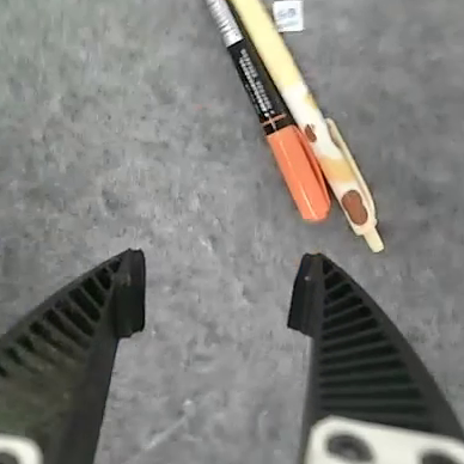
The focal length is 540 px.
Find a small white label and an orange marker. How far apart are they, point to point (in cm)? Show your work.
Small white label: pixel (286, 13), depth ≈ 23.5 cm
Orange marker: pixel (250, 73), depth ≈ 22.6 cm
Gap in the image plane ≈ 3.2 cm
Depth gap = 23.5 − 22.6 = 0.9 cm
Straight-line distance = √(gap in the image plane² + depth gap²) = √(3.2² + 0.9²) = 3.3 cm
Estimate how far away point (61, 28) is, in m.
0.229
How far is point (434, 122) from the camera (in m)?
0.239
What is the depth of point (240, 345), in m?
0.229
